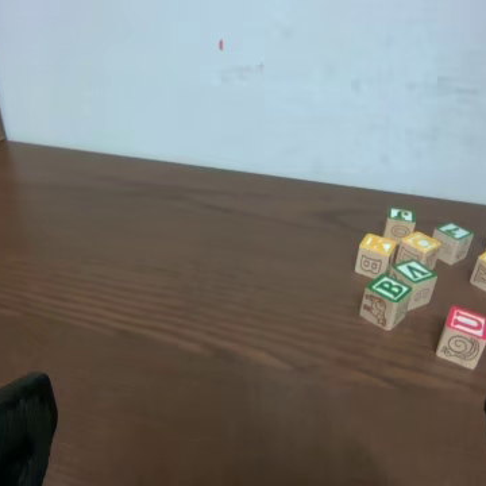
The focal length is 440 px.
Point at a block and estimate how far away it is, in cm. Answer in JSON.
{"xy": [463, 338], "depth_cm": 32.3}
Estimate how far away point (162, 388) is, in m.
0.300
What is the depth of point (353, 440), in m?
0.274
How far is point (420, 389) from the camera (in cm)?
31.3
